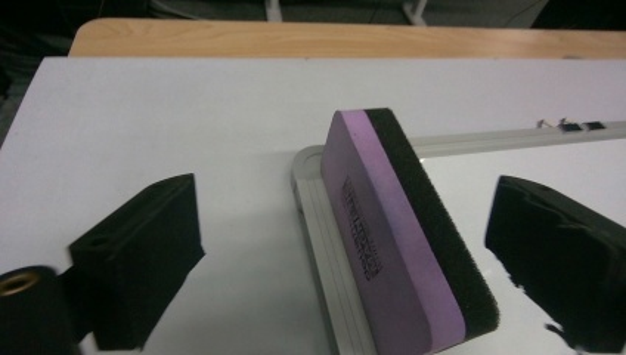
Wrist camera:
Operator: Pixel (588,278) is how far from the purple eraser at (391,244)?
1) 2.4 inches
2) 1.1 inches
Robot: 1)
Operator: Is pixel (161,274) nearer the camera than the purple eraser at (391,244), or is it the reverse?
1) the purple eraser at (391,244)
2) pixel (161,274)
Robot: 2)
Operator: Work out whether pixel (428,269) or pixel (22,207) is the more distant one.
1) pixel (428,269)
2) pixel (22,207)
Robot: 2)
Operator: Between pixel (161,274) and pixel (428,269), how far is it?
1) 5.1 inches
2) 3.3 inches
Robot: 2)
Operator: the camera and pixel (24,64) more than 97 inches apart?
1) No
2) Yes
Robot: 1)
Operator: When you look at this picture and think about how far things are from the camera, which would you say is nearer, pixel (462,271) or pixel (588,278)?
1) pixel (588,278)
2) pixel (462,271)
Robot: 1)
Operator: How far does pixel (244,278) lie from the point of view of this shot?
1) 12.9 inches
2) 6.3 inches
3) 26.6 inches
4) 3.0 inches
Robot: 2)
